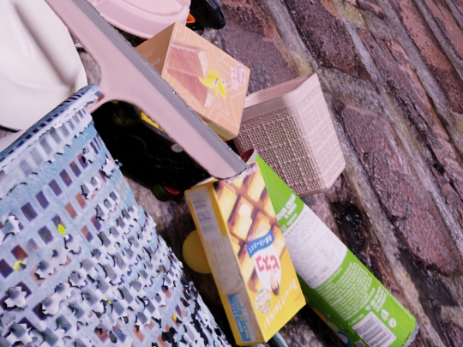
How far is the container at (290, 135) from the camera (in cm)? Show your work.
Opposite edges: (269, 87), (306, 196)
True size: about 12.2 cm
Apparent size = sqrt((306 - 269)^2 + (196 - 87)^2) = 115 px
Focal length: about 790 px
Distance from the camera = focal length * true size / apparent size = 790 * 12.2 / 115 = 83.8 cm
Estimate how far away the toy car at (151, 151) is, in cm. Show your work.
Opposite edges: (96, 110), (185, 190)
True size: about 10.7 cm
Apparent size = sqrt((185 - 96)^2 + (190 - 110)^2) = 120 px
Distance from the camera = focal length * true size / apparent size = 790 * 10.7 / 120 = 70.4 cm
